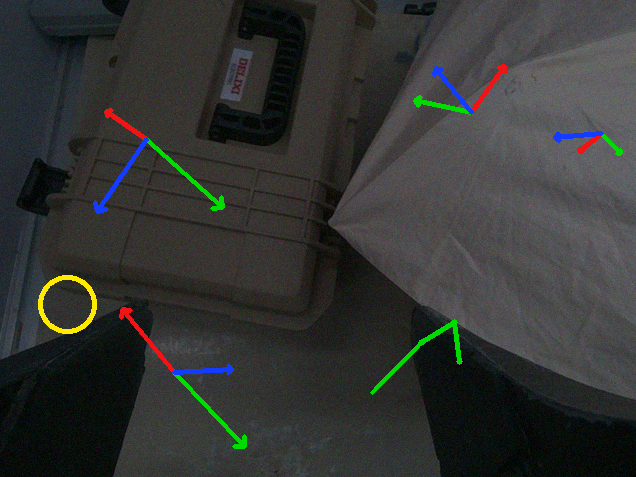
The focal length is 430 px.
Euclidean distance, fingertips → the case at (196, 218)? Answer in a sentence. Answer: The separation between the fingertips and the case at (196, 218) measures 8 in.
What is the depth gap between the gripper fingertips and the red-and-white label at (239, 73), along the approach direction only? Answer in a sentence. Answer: The forward distance from the fingertips along the gripper's pointing direction to the red-and-white label at (239, 73) is 12 in.
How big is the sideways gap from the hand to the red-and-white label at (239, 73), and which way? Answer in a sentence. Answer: Measured left/right from the fingertips, the red-and-white label at (239, 73) sits 2 in left.
